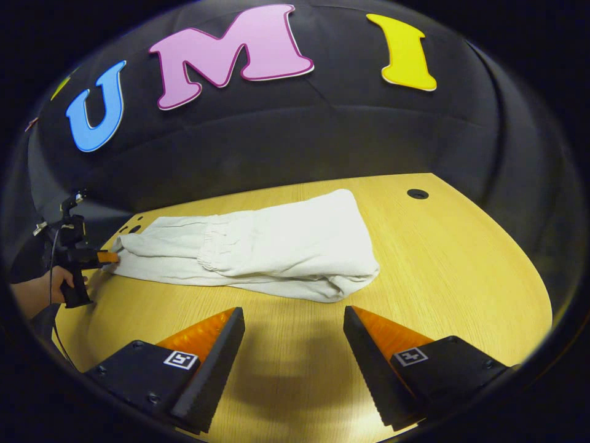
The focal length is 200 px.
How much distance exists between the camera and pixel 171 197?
541mm

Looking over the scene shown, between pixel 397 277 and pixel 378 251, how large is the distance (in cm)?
6.5

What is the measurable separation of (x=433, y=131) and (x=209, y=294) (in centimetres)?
67.6

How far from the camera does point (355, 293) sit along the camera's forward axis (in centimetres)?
24.2

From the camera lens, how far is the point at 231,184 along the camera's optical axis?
0.527m

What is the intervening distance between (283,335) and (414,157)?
1.872ft

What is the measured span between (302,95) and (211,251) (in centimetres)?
40.5

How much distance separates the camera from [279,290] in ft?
0.871

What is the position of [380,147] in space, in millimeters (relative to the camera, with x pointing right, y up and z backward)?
(221, 217, -445)

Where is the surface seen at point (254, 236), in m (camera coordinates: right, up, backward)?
(-0.067, -0.028, -0.317)

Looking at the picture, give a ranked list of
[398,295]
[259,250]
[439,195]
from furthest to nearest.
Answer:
1. [439,195]
2. [259,250]
3. [398,295]

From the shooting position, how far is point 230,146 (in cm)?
43.7

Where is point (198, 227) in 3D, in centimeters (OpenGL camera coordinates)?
(-21.4, -1.5, -40.1)

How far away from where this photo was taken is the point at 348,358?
0.535ft

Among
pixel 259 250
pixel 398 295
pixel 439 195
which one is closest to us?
pixel 398 295

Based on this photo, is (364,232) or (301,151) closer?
(364,232)

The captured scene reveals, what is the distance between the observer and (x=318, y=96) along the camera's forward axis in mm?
353

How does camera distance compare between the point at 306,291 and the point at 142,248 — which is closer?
the point at 306,291

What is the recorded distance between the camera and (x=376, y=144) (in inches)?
17.23

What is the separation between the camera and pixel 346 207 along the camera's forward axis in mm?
356

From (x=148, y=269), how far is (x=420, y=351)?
1.466ft

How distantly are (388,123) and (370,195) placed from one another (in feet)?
0.709
